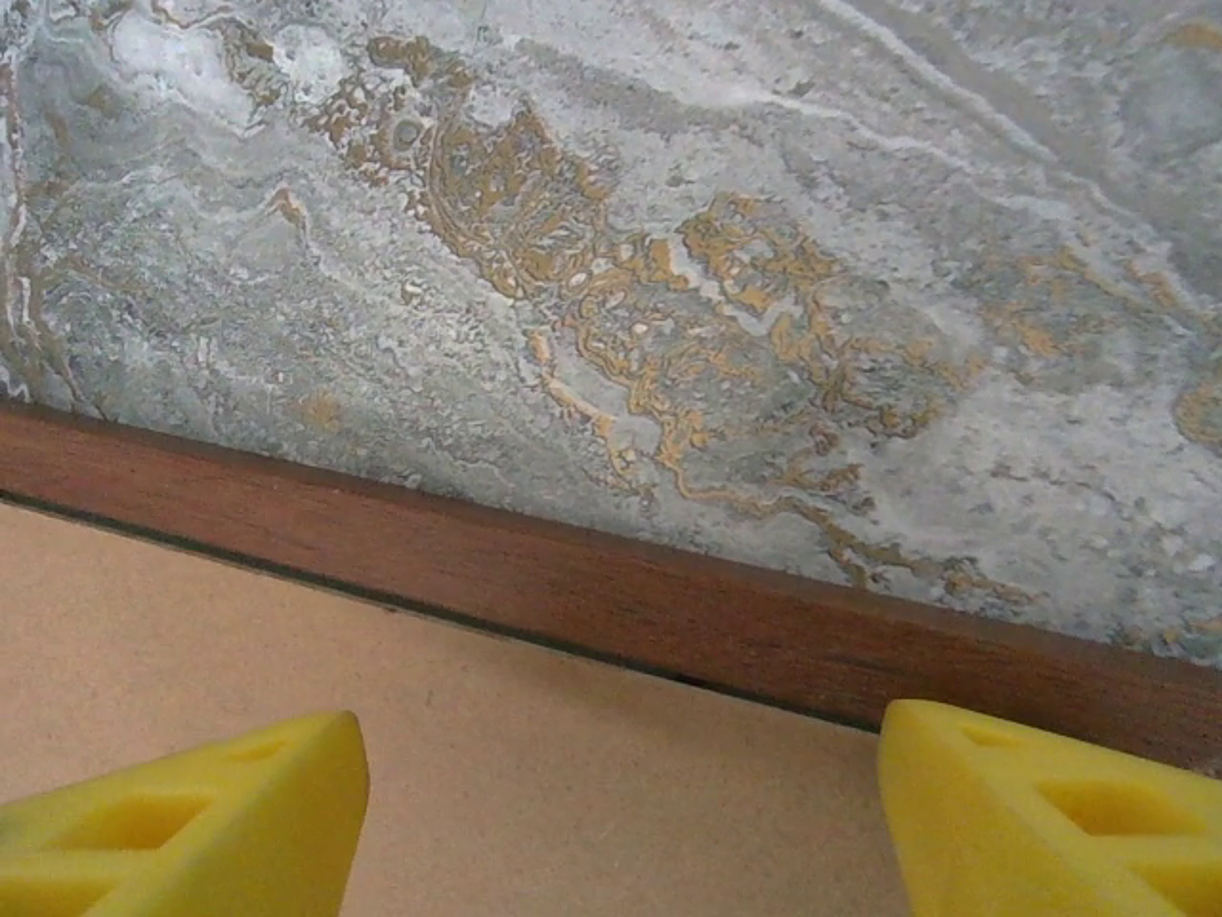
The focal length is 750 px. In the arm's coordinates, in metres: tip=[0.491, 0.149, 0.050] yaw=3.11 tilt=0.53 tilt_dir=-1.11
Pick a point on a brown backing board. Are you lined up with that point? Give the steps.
Brown backing board: pixel (829, 650)
Where the gripper would land: (664, 686)
Gap right in the image ≈ 0.026 m
Gap up in the image ≈ 0.008 m
Image right, in the arm's axes = (cos(yaw), sin(yaw)) = (cos(3.11), sin(3.11)) = (-1.000, 0.032)
Image up, in the arm's axes = (-sin(yaw), cos(yaw)) = (-0.032, -1.000)
Move = gap right · image right + gap up · image up = 0.026 · (-1.000, 0.032) + 0.008 · (-0.032, -1.000) = (-0.026, -0.007) m
Target = tip + move = (0.491, 0.149) + (-0.026, -0.007) = (0.465, 0.142) m
Length of the move = √((-0.026)² + (-0.007)²) = 0.027 m
Lined up (within 0.02 m)? 0.027 ≥ 0.02, so no
